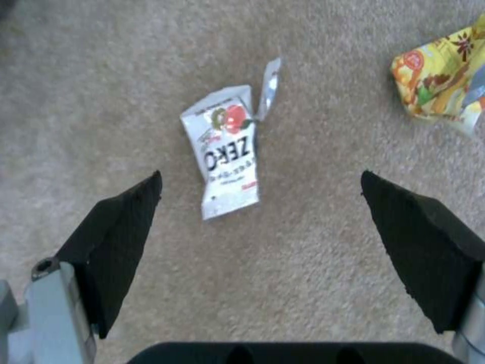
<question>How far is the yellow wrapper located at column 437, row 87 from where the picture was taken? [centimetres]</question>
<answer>It's about 21.7 cm away.</answer>
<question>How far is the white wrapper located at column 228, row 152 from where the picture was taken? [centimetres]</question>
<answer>It's about 21.8 cm away.</answer>
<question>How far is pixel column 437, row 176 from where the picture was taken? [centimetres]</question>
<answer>It's about 22.7 cm away.</answer>
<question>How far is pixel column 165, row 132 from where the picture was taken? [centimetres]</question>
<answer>It's about 23.6 cm away.</answer>
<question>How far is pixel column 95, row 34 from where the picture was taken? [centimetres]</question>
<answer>It's about 23.6 cm away.</answer>
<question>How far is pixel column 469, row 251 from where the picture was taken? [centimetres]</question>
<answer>It's about 6.9 cm away.</answer>
